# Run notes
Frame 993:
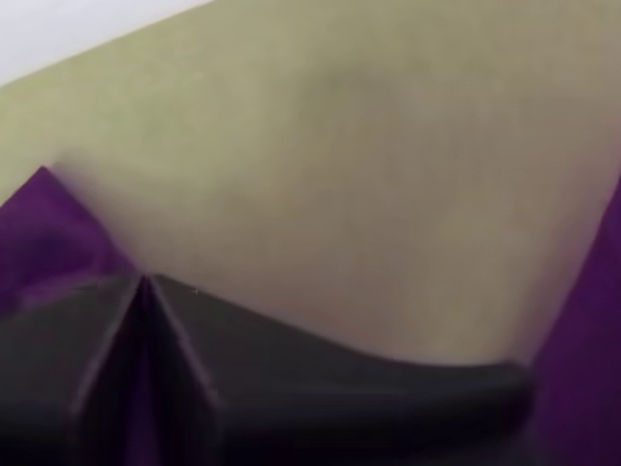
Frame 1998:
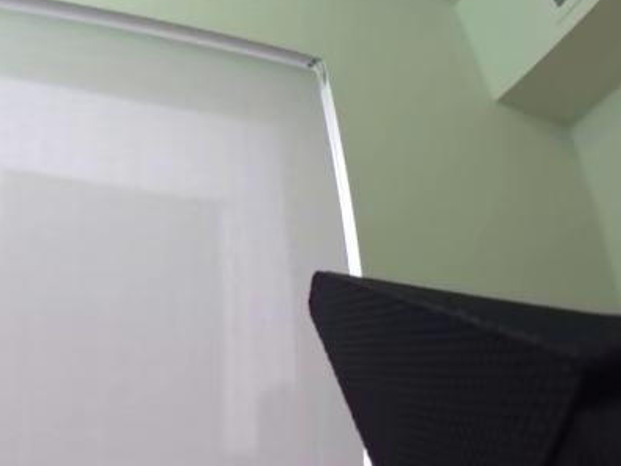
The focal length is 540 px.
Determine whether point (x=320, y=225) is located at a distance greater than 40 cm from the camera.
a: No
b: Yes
b

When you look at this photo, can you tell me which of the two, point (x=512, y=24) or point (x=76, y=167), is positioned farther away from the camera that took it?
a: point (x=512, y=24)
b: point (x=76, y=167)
a

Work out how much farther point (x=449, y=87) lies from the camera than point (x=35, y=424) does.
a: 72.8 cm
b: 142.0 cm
a

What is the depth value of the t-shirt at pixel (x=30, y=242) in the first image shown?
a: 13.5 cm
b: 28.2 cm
a

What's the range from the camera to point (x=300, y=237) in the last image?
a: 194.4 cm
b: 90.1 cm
b

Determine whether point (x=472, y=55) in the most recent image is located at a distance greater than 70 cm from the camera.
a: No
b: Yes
b

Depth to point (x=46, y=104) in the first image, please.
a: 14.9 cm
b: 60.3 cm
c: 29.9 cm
a

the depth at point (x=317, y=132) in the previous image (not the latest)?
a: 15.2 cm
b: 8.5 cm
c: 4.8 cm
a

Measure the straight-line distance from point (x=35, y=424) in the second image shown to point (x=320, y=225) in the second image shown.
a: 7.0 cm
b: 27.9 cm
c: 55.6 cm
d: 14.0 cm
c

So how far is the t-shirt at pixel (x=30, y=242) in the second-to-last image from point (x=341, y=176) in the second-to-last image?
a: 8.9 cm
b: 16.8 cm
a

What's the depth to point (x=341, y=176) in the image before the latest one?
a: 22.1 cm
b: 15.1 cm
b

